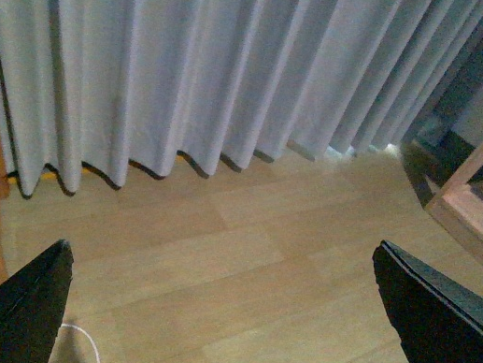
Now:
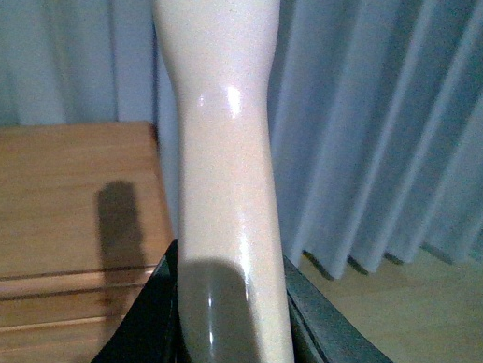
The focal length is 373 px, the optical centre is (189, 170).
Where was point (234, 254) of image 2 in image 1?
moved
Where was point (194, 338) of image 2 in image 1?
moved
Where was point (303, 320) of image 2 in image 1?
on the gripper
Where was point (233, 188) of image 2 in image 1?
moved
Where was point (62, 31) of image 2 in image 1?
out of view
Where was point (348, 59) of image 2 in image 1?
out of view
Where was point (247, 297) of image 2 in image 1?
moved
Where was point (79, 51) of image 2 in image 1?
out of view
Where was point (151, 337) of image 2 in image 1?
on the gripper
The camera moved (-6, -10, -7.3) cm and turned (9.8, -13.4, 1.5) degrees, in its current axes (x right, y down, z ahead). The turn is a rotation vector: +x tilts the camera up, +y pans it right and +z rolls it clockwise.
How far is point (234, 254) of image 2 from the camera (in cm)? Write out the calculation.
In image 1: it moved, so can't triangulate
Depth ≈ 7.5 cm
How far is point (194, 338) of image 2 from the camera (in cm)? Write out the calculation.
In image 1: it moved, so can't triangulate
Depth ≈ 7.1 cm
